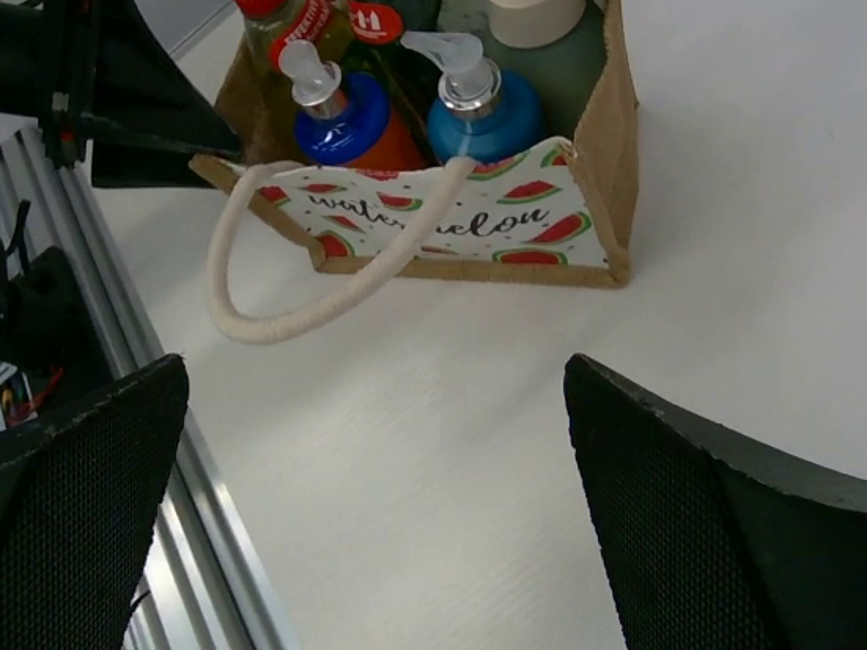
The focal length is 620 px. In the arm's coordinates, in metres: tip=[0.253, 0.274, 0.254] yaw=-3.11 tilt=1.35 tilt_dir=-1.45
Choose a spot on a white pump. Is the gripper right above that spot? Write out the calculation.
White pump: at (471, 77)
Spot straight below the gripper: (526, 497)
Error right in the image ≈ 0.018 m, after correcting for the viewing angle (in raw pixels, the point is left of the landing spot)
Error up in the image ≈ 0.147 m
Image right, in the arm's axes = (cos(yaw), sin(yaw)) = (cos(-3.11), sin(-3.11)) = (-1.000, -0.032)
Image up, in the arm's axes = (-sin(yaw), cos(yaw)) = (0.032, -1.000)
Move = error right * image right + error up * image up = 0.018 * (-1.000, -0.032) + 0.147 * (0.032, -1.000) = (-0.013, -0.148) m
Goal = tip + move = (0.253, 0.274) + (-0.013, -0.148) = (0.240, 0.126) m
Length of the move = sqrt((-0.013)^2 + (-0.148)^2) = 0.149 m
Lined up (within 0.02 m)? 0.149 >= 0.02, so no
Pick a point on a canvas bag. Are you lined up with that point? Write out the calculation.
Canvas bag: at (540, 216)
Spot straight below the gripper: (526, 497)
Error right in the image ≈ 0.033 m
Error up in the image ≈ 0.128 m
Image right, in the arm's axes = (cos(yaw), sin(yaw)) = (cos(-3.11), sin(-3.11)) = (-1.000, -0.032)
Image up, in the arm's axes = (-sin(yaw), cos(yaw)) = (0.032, -1.000)
Move = error right * image right + error up * image up = 0.033 * (-1.000, -0.032) + 0.128 * (0.032, -1.000) = (-0.029, -0.129) m
Goal = tip + move = (0.253, 0.274) + (-0.029, -0.129) = (0.224, 0.145) m
Length of the move = sqrt((-0.029)^2 + (-0.129)^2) = 0.132 m
Lined up (within 0.02 m)? 0.132 >= 0.02, so no
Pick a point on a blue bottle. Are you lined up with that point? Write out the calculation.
Blue bottle: at (485, 117)
Spot straight below the gripper: (526, 497)
Error right in the image ≈ 0.019 m, after correcting for the viewing angle (in raw pixels, the point is left of the landing spot)
Error up in the image ≈ 0.142 m
Image right, in the arm's axes = (cos(yaw), sin(yaw)) = (cos(-3.11), sin(-3.11)) = (-1.000, -0.032)
Image up, in the arm's axes = (-sin(yaw), cos(yaw)) = (0.032, -1.000)
Move = error right * image right + error up * image up = 0.019 * (-1.000, -0.032) + 0.142 * (0.032, -1.000) = (-0.014, -0.143) m
Goal = tip + move = (0.253, 0.274) + (-0.014, -0.143) = (0.239, 0.131) m
Length of the move = sqrt((-0.014)^2 + (-0.143)^2) = 0.144 m
Lined up (within 0.02 m)? 0.144 >= 0.02, so no
